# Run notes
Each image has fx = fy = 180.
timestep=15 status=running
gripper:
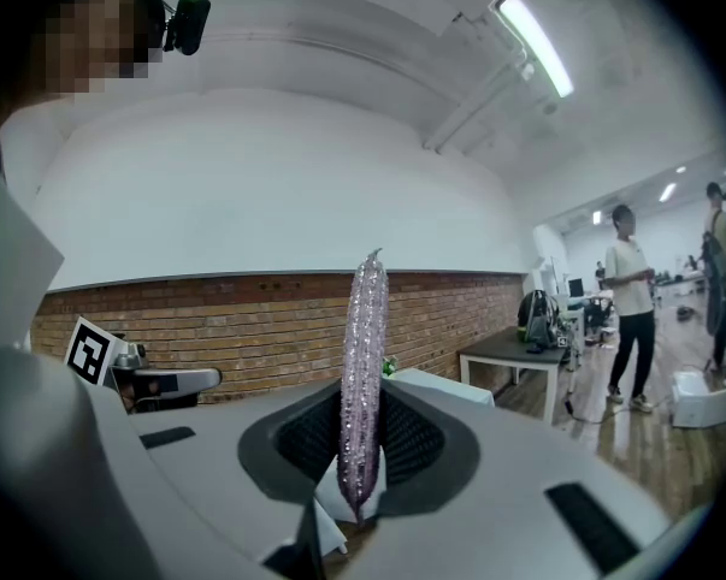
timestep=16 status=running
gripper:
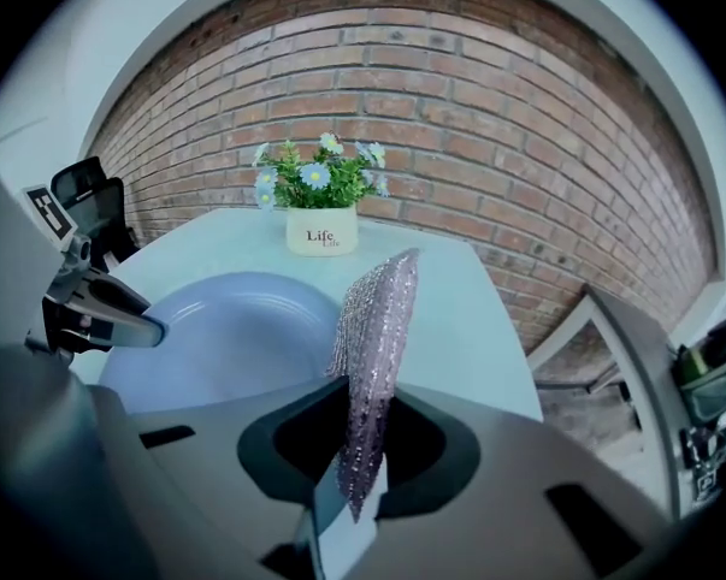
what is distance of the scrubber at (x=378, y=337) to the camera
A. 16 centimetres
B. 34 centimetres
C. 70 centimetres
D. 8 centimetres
D
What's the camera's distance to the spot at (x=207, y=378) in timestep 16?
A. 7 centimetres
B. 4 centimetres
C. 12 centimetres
C
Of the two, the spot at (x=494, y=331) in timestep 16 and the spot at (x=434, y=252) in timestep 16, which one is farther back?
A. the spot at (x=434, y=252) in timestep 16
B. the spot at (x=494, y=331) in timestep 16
A
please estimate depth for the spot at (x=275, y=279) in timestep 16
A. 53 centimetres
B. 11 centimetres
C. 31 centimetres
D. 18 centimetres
D
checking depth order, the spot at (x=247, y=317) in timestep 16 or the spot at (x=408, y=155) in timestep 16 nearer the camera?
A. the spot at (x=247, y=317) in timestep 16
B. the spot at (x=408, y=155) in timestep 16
A
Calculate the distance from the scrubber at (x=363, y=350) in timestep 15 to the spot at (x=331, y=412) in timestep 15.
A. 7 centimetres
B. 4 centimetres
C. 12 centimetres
B
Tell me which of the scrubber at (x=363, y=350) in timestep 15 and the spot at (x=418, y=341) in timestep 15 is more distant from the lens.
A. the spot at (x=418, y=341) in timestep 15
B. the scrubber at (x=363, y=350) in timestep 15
A
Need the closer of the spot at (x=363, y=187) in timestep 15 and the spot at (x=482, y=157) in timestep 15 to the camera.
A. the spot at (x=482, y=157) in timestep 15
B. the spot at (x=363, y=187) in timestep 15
B
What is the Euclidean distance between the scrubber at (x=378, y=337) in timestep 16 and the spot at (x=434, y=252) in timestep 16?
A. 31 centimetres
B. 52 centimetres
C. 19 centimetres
A
